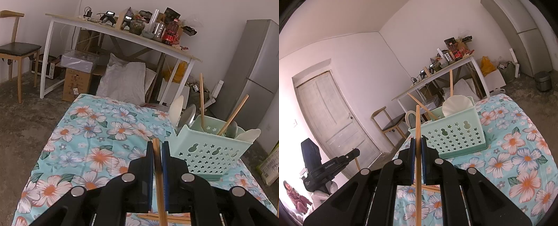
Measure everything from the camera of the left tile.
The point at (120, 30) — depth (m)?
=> 0.971 m
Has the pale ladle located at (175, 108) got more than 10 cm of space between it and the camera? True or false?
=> true
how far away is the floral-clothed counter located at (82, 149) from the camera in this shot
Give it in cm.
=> 31.6 cm
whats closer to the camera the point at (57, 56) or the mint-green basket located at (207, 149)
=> the mint-green basket located at (207, 149)
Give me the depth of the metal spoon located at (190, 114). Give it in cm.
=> 28.0 cm
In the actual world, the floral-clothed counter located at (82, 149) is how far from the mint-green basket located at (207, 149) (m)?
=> 0.250 m
